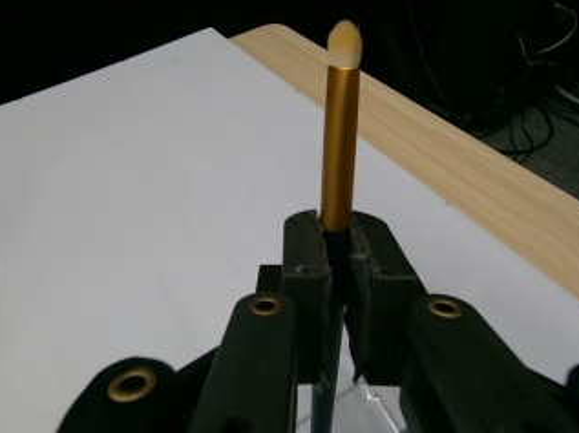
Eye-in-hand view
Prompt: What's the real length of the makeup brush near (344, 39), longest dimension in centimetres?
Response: 4.6 cm end to end.

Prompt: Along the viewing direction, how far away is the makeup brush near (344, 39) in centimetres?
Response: The depth is 8.4 cm.

